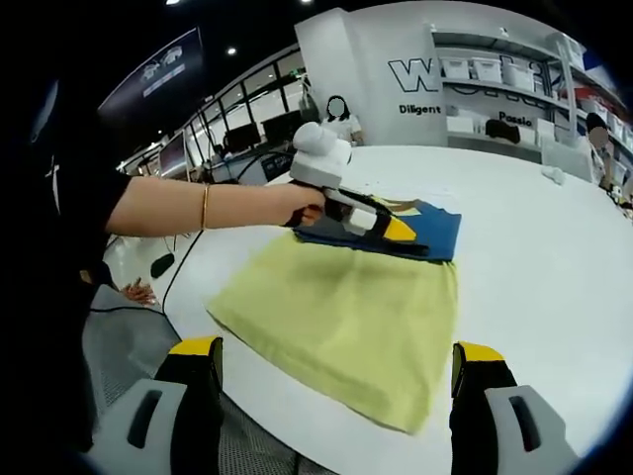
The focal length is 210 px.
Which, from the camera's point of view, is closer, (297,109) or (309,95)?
(309,95)

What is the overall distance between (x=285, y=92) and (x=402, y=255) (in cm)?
398.6

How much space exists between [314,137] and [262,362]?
0.276 meters

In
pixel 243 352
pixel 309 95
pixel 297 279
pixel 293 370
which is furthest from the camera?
pixel 309 95

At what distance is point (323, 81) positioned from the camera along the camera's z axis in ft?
6.411

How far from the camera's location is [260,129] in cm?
353.2

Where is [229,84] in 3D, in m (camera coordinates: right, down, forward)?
(-2.153, -3.599, 3.126)

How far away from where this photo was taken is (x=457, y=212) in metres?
0.381

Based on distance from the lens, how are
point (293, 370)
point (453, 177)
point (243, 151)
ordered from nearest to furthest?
point (293, 370) → point (453, 177) → point (243, 151)

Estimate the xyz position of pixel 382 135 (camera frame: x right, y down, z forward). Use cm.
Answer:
(69.8, -147.9, 236.2)

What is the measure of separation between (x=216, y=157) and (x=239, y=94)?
171.9cm

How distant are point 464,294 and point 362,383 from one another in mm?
173

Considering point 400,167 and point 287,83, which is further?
point 287,83

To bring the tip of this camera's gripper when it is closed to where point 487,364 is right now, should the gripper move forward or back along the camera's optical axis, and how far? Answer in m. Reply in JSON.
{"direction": "back", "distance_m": 0.064}

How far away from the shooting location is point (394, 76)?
1794 mm

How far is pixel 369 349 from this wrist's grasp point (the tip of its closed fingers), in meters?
0.103

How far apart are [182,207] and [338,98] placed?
2423 mm

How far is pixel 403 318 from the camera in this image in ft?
0.754

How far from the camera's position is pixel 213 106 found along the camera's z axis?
3.685 meters

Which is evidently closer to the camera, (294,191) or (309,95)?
(294,191)

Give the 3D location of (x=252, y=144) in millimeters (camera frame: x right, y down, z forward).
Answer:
(-1113, -1533, 2661)

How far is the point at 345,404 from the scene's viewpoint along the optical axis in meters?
0.166

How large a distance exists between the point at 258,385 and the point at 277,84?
14.010ft

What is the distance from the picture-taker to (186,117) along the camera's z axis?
3914 millimetres

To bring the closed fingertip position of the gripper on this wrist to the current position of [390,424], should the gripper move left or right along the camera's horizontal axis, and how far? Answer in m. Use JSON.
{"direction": "right", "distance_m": 0.045}

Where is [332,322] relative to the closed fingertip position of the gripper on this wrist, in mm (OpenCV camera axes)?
(-6, 35, 120)

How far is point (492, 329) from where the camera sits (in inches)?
7.03
